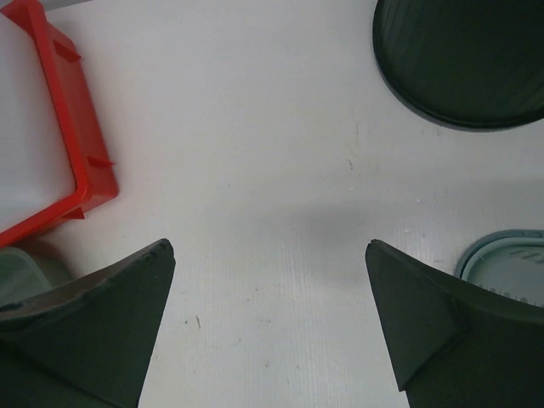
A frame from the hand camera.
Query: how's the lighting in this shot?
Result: kind of dim, with soft shadows
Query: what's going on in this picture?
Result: a gripper with two dark fingers is over a scuffed white surface, with a red-rimmed container and some round dark and greyish items around the edges.
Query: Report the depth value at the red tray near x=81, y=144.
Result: By my estimate, the red tray near x=81, y=144 is 38.8 centimeters from the camera.
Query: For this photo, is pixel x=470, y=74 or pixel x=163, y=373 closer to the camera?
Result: The nearer to the camera, of pixel x=470, y=74 and pixel x=163, y=373, is pixel x=470, y=74.
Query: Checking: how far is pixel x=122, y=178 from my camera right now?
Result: From the lens, pixel x=122, y=178 is about 45.2 centimeters away.
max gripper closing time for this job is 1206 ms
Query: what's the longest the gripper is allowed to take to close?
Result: it can take up to 1206 ms to close.
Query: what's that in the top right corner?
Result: it's a round, dark green or black thing with a raised rim, like a lid or plate.
